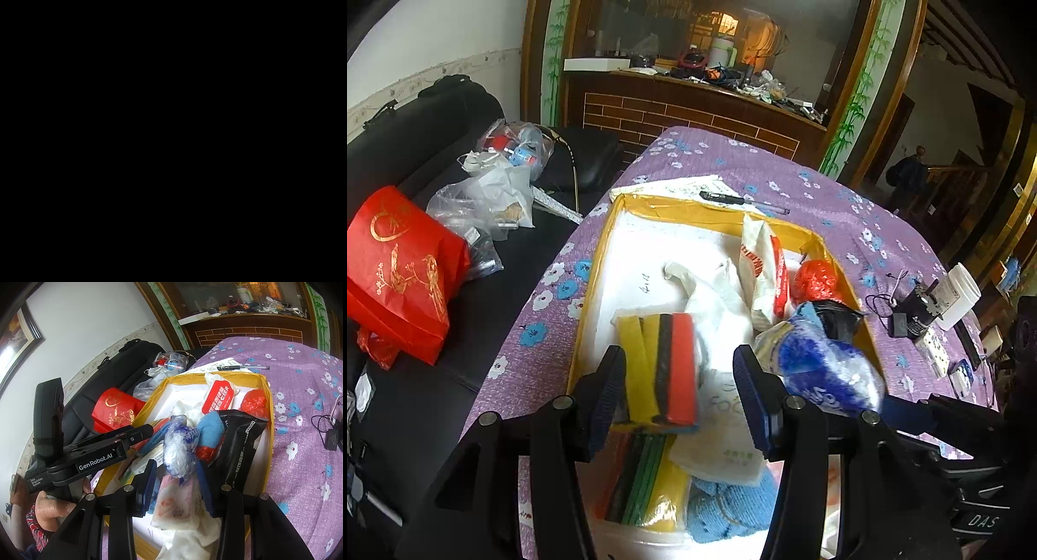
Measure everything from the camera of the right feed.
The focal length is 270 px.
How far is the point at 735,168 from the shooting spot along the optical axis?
0.451 meters

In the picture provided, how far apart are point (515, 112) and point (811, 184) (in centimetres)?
147.0

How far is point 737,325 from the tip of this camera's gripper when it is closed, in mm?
60

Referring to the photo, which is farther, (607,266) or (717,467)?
(607,266)

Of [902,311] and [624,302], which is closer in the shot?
[624,302]

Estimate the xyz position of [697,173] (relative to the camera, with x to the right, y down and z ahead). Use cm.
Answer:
(2.9, -16.8, 38.5)

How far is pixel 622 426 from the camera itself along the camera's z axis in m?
0.114

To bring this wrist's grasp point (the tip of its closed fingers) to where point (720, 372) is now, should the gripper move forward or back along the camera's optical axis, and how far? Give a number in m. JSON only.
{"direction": "forward", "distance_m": 0.025}

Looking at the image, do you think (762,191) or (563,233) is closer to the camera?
(762,191)

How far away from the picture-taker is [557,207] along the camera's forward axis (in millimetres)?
796

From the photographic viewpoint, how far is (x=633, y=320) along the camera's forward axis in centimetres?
17.0

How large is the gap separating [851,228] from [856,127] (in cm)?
104.8

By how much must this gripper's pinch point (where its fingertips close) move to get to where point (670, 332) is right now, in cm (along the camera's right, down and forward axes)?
(-0.5, -0.4, 2.9)

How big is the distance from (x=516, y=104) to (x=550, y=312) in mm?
1506

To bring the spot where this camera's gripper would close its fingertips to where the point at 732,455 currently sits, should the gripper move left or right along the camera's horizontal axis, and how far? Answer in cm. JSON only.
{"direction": "right", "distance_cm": 2.6}

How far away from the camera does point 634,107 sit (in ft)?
3.080

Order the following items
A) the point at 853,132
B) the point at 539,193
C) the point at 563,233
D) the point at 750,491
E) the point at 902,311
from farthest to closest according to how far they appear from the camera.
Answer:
the point at 853,132 > the point at 539,193 > the point at 563,233 > the point at 902,311 > the point at 750,491

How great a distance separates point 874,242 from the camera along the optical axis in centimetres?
41.2

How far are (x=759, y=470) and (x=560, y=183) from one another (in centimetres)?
98.4

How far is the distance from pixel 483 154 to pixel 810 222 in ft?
3.155

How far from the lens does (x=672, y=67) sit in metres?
0.880

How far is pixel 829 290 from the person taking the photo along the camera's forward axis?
22.4 centimetres

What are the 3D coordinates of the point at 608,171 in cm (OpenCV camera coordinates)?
(-26.9, -43.0, 93.9)

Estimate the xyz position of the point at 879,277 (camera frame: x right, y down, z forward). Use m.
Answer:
(0.306, -0.007, 0.322)

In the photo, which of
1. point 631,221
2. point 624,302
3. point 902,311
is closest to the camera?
point 624,302

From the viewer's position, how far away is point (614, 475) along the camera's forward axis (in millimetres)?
114

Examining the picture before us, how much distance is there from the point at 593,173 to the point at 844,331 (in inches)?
36.48
